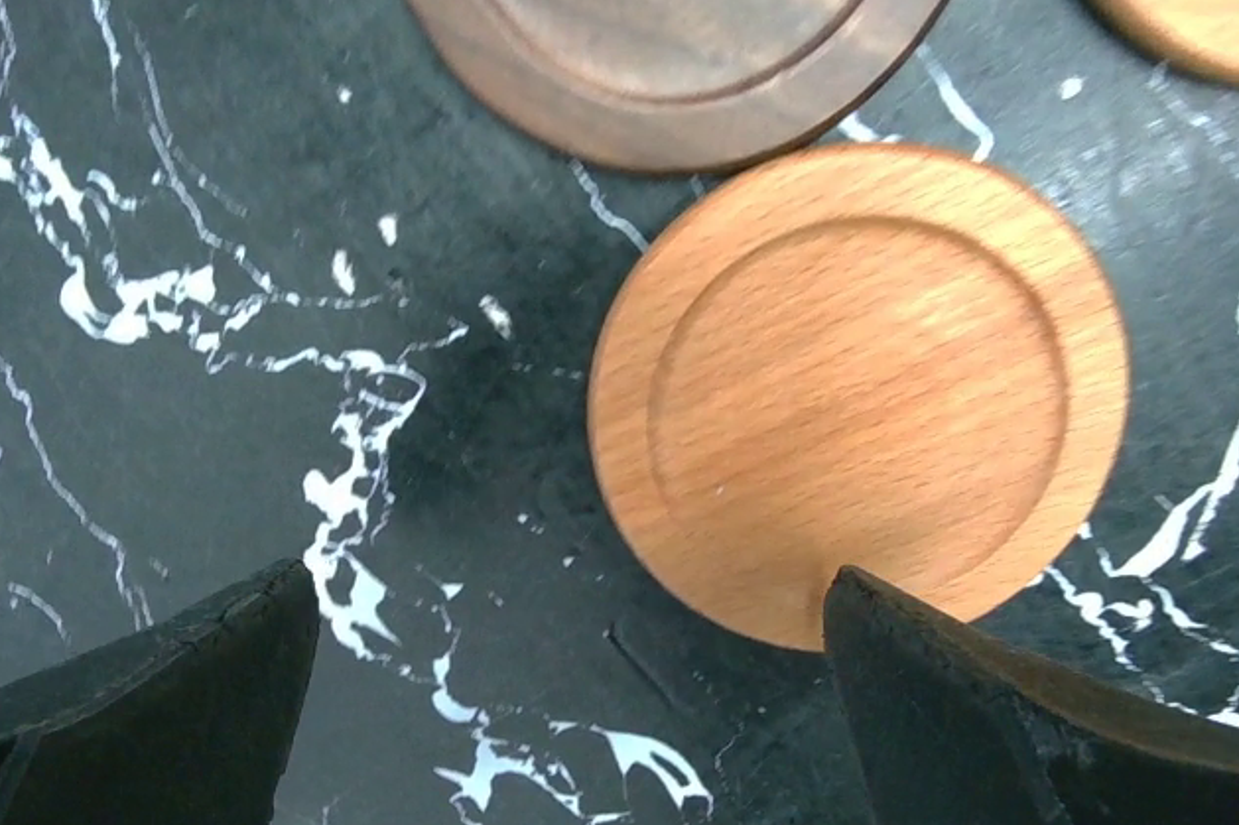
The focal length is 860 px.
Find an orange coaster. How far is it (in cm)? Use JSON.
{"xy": [859, 371], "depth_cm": 14.4}
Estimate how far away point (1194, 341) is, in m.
0.141
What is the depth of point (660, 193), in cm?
14.2
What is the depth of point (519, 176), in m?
0.143
